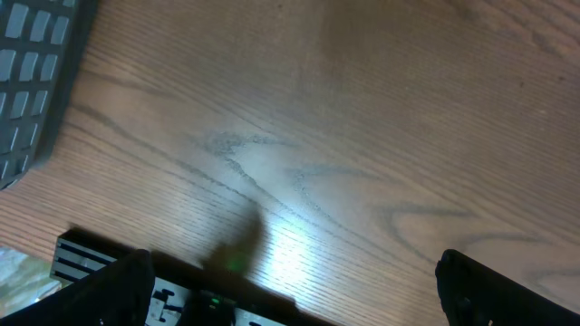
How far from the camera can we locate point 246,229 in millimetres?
358

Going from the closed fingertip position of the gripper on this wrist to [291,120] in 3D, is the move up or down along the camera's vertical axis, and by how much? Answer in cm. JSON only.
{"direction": "up", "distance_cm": 8.1}

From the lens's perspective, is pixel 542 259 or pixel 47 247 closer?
pixel 542 259

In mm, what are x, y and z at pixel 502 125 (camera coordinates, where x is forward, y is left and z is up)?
(315, -227, 42)

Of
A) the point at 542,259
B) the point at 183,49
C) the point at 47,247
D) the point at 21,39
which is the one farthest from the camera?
the point at 47,247

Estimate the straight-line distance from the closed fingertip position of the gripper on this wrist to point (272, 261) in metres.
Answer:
0.285

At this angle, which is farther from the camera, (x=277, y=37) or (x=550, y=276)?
(x=550, y=276)

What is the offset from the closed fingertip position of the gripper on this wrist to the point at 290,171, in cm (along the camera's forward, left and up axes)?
(24.3, 0.1, 2.5)

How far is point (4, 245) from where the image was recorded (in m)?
0.378

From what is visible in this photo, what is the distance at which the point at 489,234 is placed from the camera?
1.127 feet

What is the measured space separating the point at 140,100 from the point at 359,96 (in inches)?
9.52

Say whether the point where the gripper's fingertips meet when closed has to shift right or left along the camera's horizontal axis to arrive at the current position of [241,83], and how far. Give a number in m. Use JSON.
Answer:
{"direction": "left", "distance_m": 0.054}

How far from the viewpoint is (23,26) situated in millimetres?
234

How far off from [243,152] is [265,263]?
0.142m

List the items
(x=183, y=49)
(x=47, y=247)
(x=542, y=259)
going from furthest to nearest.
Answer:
1. (x=47, y=247)
2. (x=542, y=259)
3. (x=183, y=49)

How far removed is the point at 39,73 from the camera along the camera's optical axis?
0.894ft

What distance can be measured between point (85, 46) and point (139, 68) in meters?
0.062

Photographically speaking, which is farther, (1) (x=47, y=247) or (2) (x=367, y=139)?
(1) (x=47, y=247)

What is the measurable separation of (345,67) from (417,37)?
0.255 ft

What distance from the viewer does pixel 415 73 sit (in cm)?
30.7

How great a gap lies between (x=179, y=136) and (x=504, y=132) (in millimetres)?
359

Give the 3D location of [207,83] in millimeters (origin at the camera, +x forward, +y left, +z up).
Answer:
(321, 93, 87)

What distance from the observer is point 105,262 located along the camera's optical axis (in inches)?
13.99

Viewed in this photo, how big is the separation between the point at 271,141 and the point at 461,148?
211mm

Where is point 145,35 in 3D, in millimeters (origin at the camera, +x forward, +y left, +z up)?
(312, 157, 137)

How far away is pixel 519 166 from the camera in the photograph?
12.75 inches

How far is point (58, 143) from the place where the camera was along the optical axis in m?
0.344
